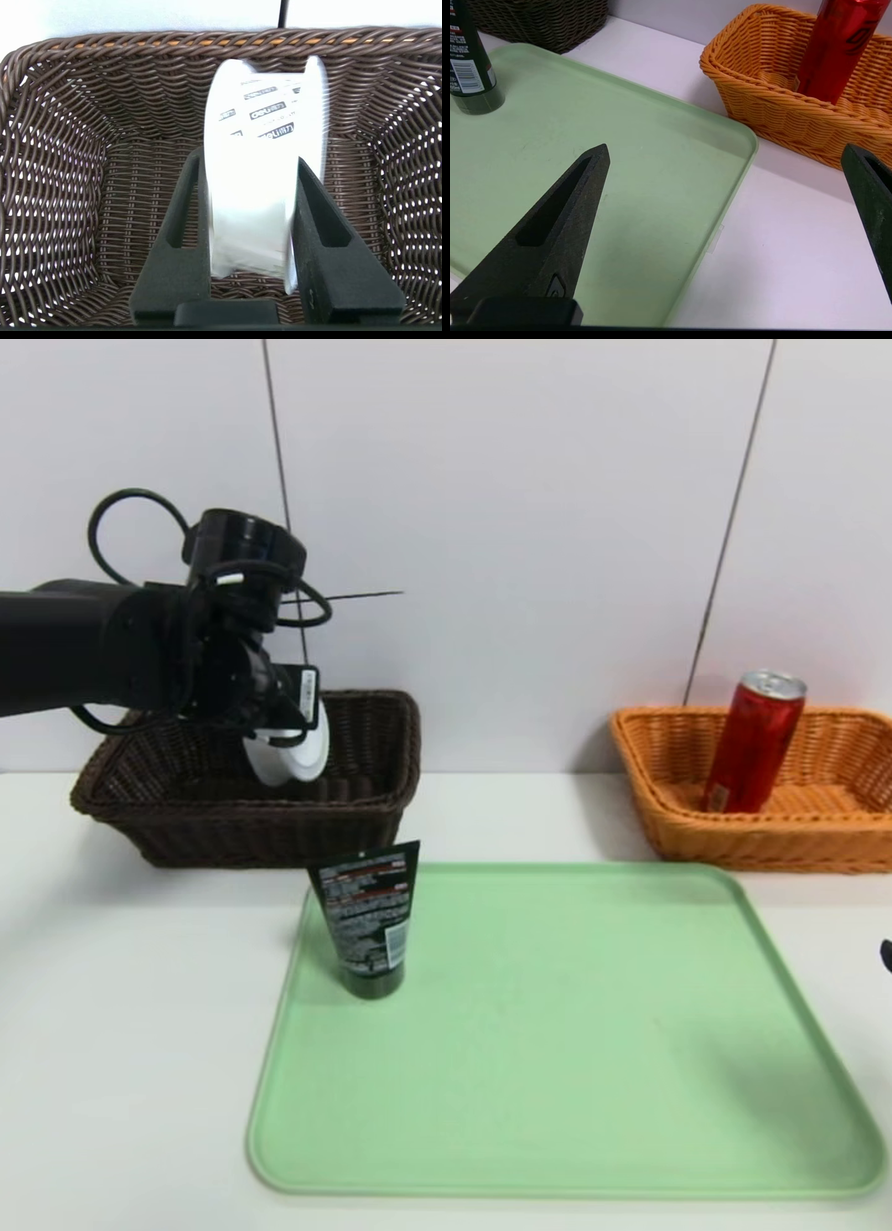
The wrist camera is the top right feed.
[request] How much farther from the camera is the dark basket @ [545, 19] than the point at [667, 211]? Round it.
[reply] about 12 cm
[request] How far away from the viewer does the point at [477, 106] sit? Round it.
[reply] about 36 cm
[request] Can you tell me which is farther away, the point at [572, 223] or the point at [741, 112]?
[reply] the point at [741, 112]
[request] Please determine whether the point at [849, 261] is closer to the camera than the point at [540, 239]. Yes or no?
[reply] no
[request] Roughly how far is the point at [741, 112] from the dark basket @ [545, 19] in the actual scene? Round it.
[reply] about 28 cm
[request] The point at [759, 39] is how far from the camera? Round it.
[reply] about 40 cm
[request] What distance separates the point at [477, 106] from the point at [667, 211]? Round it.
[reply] about 25 cm
